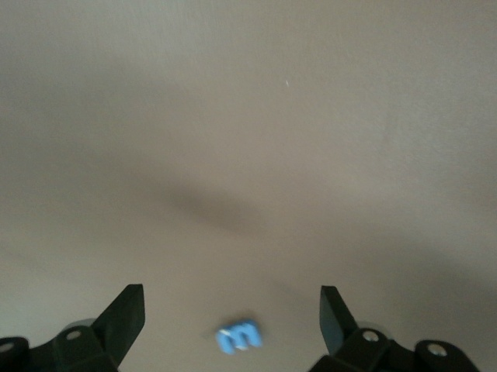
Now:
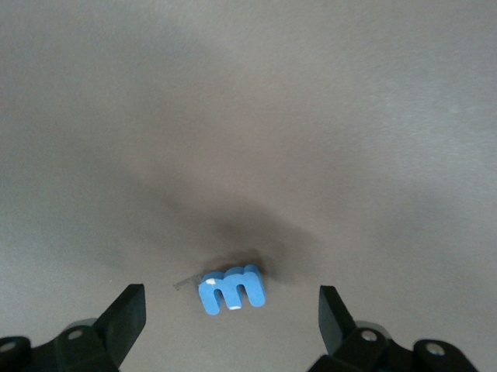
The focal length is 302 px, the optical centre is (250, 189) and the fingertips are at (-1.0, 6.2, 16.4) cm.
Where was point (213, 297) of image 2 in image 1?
[225, 341]
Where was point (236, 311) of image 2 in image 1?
[245, 351]
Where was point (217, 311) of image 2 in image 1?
[230, 351]
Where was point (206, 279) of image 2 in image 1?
[219, 329]
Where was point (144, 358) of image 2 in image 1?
out of view
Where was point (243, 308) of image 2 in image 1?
[249, 348]
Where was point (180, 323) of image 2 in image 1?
[206, 360]
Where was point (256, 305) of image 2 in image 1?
[255, 346]
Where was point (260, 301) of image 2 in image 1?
[257, 343]
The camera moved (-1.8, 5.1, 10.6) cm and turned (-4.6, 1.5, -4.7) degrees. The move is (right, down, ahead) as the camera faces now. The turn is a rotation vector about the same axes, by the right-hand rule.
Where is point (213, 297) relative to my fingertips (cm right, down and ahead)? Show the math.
In image 1: (225, 341)
Lens distortion: small, but the parallax is too slight for a reliable depth
Depth ≈ 17.3 cm
Right of the camera = (x - centre x) * depth / focal length = (213 - 250) * 17.3 / 302 = -2.1 cm
Down from the camera = (y - centre y) * depth / focal length = (297 - 189) * 17.3 / 302 = 6.2 cm
Offset = (right, down, depth) - fingertips = (-2.1, 6.2, 17.3) - (-1.0, 6.2, 16.4) = (-1.1, 0.0, 0.9) cm
Would the fingertips close on that exact spot? maybe
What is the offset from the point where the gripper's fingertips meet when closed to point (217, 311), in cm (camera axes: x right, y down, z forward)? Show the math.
In image 1: (230, 351)
Lens distortion: small
Without the rotation = (230, 351) rotated by (4.6, -1.5, 4.7) degrees = (211, 319)
Shift in y = 319 - 311 = 8 px, too small to triangulate
Depth ≈ 17.7 cm
Right of the camera = (x - centre x) * depth / focal length = (217 - 250) * 17.7 / 302 = -1.9 cm
Down from the camera = (y - centre y) * depth / focal length = (311 - 189) * 17.7 / 302 = 7.2 cm
Offset = (right, down, depth) - fingertips = (-1.9, 7.2, 17.7) - (-1.0, 6.2, 16.4) = (-0.9, 1.0, 1.3) cm
Would the fingertips close on that exact spot? maybe
